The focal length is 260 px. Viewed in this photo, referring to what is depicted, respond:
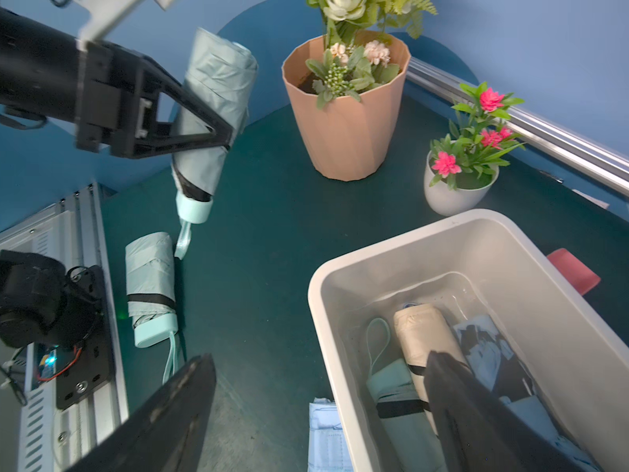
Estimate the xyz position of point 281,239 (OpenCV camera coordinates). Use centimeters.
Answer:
(-5.8, 0.4, 46.8)

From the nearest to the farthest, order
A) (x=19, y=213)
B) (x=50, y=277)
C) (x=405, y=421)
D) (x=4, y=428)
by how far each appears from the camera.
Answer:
1. (x=405, y=421)
2. (x=50, y=277)
3. (x=4, y=428)
4. (x=19, y=213)

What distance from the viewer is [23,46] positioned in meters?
0.158

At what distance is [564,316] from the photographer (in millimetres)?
233

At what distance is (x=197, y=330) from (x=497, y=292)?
0.403 meters

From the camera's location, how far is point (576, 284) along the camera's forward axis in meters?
0.349

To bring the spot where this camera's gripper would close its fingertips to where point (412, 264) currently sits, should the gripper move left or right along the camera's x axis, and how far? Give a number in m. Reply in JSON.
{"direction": "right", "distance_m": 0.106}

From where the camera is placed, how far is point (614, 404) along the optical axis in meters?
0.212

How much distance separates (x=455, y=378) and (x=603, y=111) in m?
0.510

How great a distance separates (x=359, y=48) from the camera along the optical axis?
359 millimetres

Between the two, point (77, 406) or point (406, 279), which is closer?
point (406, 279)

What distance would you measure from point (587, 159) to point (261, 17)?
62.5 cm

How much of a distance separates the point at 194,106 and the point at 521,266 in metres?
0.329

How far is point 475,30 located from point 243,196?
518 millimetres

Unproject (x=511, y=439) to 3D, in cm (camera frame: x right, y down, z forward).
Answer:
(4.7, 4.5, 6.5)

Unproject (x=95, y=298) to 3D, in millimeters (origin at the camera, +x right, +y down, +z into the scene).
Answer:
(-343, 91, 418)

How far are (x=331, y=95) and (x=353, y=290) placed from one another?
0.815ft

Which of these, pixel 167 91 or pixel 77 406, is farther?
pixel 77 406

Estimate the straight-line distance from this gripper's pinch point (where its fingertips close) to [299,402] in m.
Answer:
0.281

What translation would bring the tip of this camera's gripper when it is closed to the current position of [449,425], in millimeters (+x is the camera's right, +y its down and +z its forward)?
(37, 7, -13)

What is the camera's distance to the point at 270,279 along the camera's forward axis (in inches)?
16.91

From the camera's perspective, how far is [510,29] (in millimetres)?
418

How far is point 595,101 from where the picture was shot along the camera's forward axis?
372 millimetres

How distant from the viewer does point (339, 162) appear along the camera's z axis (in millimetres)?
466

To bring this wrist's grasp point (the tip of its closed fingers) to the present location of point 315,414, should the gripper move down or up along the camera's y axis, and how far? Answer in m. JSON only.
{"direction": "down", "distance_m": 0.137}

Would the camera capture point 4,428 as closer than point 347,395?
No

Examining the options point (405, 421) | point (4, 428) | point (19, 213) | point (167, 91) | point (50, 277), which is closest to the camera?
point (167, 91)
